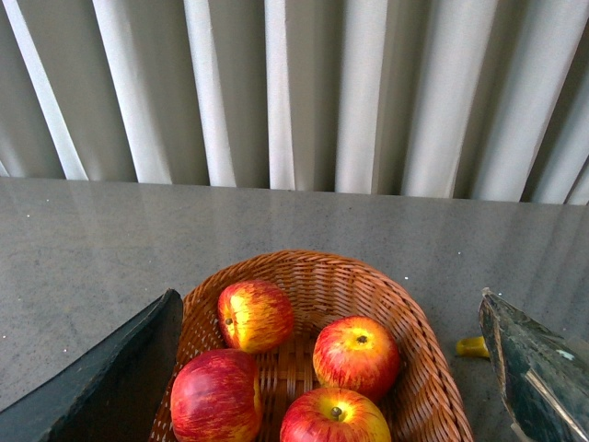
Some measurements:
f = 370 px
- Based on this photo, what's the distance between the spot at 338,118 and the spot at 499,236? [mm]
- 323 millimeters
- What's the depth to the spot at 338,118? [mm]
- 638 millimeters
- what is distance of the spot at 523,103 to the camera
[mm]
- 569 millimeters
- I want to know how far the spot at 191,362 is from the camera. [mm]
- 265 millimeters
- which one closer to camera, the spot at 274,328 or the spot at 499,236?
- the spot at 274,328
- Tell me how far into the scene the spot at 409,250 sits, measured from the camera. [mm]
- 531 millimeters
- Is the separation between the spot at 490,36 and the camera under 200 millimeters?
- no
